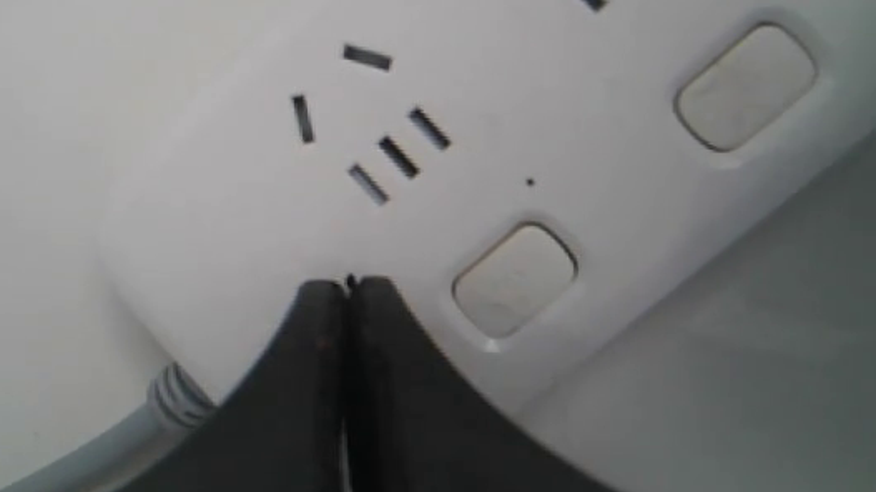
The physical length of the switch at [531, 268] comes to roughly 17 millimetres.
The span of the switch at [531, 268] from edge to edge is 11 millimetres.
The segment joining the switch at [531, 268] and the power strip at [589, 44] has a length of 32 millimetres.
